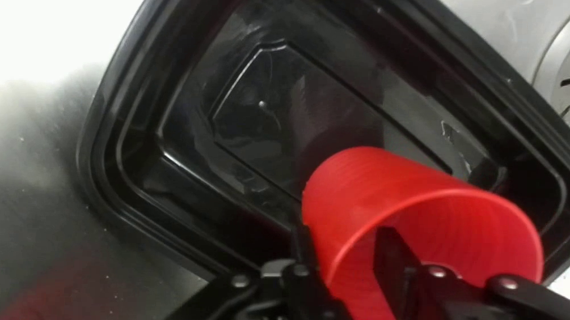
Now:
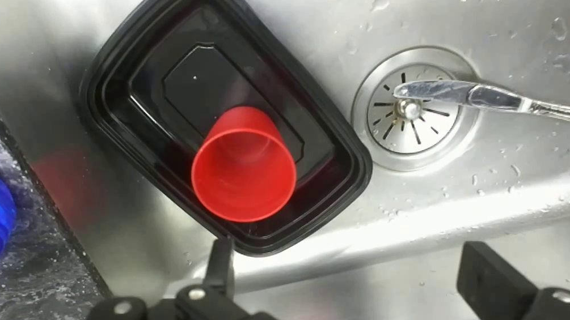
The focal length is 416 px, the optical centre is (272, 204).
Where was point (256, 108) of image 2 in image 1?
[370, 132]
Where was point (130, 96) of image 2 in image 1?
[163, 152]
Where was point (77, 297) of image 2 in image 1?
out of view
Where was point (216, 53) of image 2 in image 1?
[292, 54]
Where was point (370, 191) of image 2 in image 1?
hidden
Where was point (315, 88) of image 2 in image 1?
[503, 73]
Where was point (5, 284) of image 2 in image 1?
out of view
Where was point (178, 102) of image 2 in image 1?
[240, 146]
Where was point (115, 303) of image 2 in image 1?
on the gripper
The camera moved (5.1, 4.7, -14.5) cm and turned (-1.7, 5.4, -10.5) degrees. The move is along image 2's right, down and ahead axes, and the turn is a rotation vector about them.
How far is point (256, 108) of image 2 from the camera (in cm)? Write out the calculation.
In image 1: (370, 132)
Lens distortion: small
Without the rotation = (370, 132) rotated by (1.7, -5.4, 10.5) degrees = (342, 136)
Parallax in x = 342 - 256 = 86 px
Pixels from centre = 342 - 272 = 70 px
Depth = (focal length * move right - pixels from centre * move ahead) / parallax = (416 * 5.1 - 70 * (-14.5)) / 86 = (2121.6 - (-1015)) / 86 = 3136.6 / 86 = 36.5 cm
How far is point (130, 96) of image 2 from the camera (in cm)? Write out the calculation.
In image 1: (163, 152)
Lens distortion: small
Without the rotation = (163, 152) rotated by (1.7, -5.4, 10.5) degrees = (132, 114)
Parallax in y = 114 - 96 = 18 px
Pixels from centre = 114 - 204 = -90 px
Depth = (focal length * move down - pixels from centre * move ahead) / parallax = (416 * 4.7 - (-90) * (-14.5)) / 18 = (1955.2 - 1305) / 18 = 650.2 / 18 = 36.1 cm
